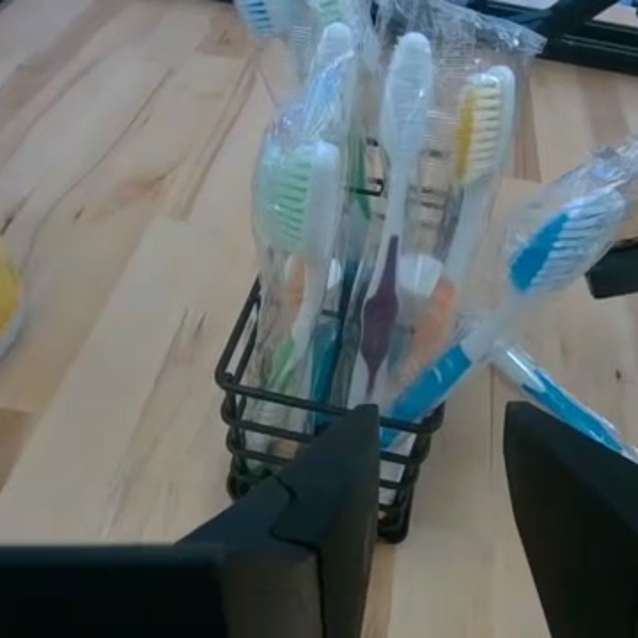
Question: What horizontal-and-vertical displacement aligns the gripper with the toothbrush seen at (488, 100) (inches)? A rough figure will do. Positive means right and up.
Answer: (1, 2)

